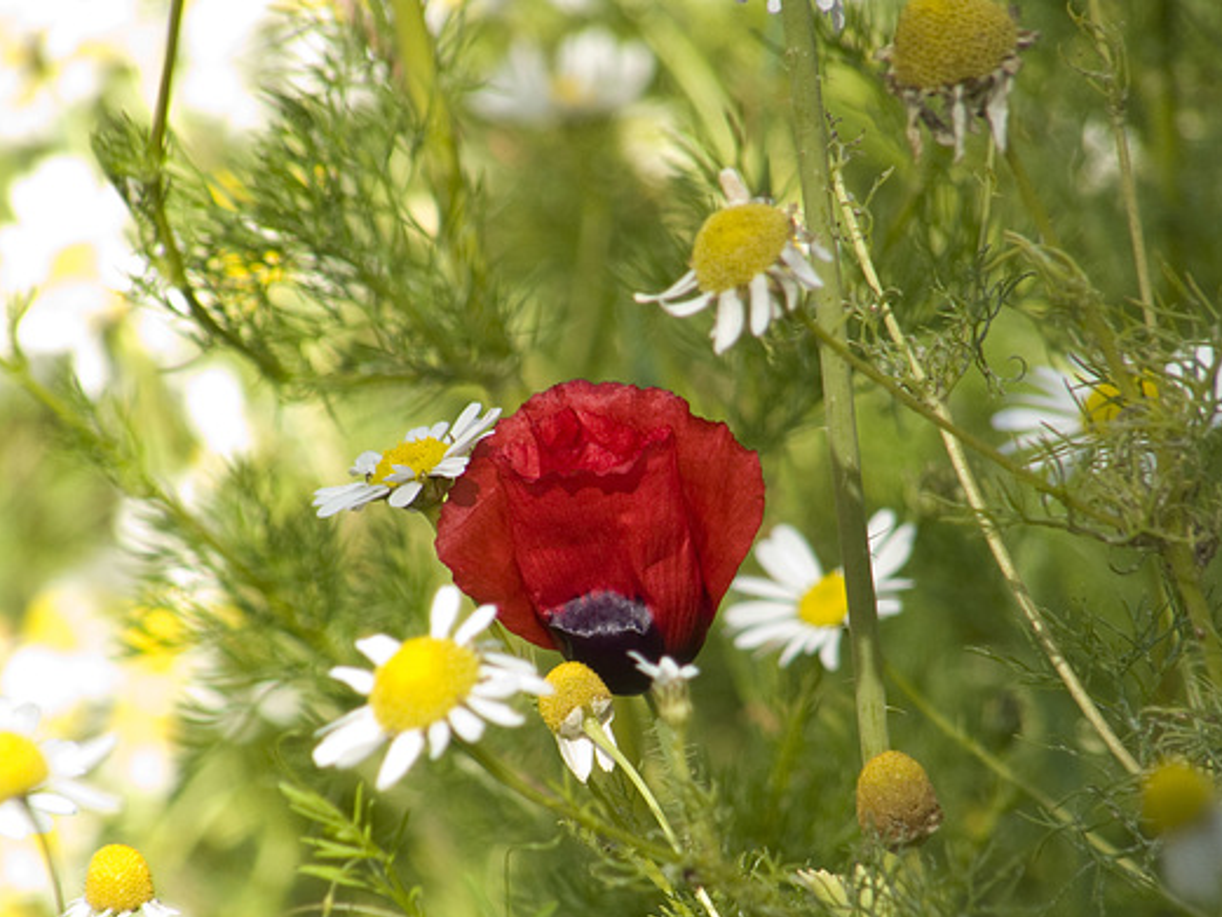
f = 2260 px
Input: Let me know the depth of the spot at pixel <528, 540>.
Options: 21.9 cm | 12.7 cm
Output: 21.9 cm
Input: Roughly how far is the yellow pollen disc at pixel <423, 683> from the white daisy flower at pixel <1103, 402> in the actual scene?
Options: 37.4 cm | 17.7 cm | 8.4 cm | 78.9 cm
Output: 8.4 cm
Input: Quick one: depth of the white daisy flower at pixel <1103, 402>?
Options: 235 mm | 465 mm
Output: 235 mm
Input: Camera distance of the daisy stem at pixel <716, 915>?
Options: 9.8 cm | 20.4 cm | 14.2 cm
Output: 20.4 cm
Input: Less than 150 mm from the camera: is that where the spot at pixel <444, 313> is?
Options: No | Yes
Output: No
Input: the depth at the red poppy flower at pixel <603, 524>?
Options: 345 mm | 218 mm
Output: 218 mm
